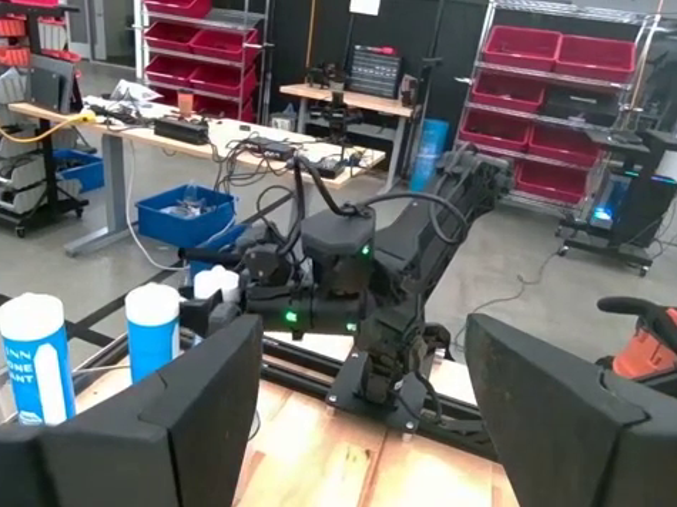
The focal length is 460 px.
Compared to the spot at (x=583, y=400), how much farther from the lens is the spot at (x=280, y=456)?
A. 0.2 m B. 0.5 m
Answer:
B
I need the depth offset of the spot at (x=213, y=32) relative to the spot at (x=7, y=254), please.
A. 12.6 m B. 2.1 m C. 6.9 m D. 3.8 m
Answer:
B
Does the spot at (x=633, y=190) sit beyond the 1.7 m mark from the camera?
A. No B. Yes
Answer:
B
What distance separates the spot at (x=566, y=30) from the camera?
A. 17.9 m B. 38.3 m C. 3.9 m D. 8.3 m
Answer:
C
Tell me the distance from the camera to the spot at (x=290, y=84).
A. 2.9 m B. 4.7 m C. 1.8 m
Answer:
B
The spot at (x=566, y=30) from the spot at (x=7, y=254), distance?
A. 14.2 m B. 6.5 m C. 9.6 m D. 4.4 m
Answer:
D
